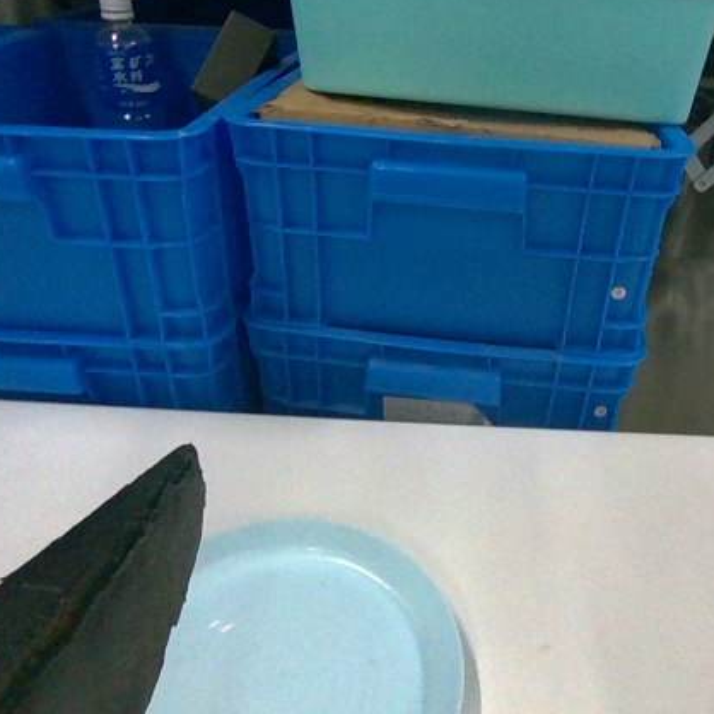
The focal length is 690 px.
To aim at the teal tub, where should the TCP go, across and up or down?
Move the gripper 1.6 inches right and 0.3 inches up.
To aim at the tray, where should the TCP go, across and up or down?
Move the gripper 2.7 inches left and 9.8 inches down.
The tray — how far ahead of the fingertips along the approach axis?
Still 5.9 inches.
